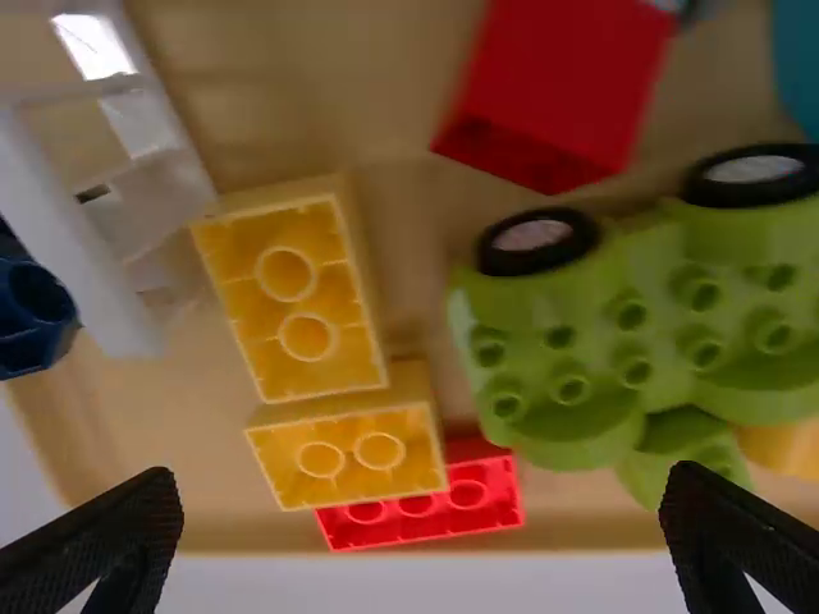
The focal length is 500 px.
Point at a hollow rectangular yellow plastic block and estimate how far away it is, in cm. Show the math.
Position in the image: (362, 447)
Opposite edges: (256, 455), (435, 423)
Apparent span = √((435 - 256)² + (455 - 423)²) = 182 px
True span ≈ 5.0 cm
Depth = focal length × true span / apparent span = 500 × 5.0 / 182 = 13.7 cm
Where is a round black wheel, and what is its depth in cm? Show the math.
Position in the image: (541, 239)
Opposite edges: (478, 253), (598, 229)
Apparent span = √((598 - 478)² + (253 - 229)²) = 122 px
True span ≈ 2.8 cm
Depth = focal length × true span / apparent span = 500 × 2.8 / 122 = 11.5 cm
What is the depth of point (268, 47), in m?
0.11
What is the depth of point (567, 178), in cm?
10.6
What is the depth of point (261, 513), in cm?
17.8
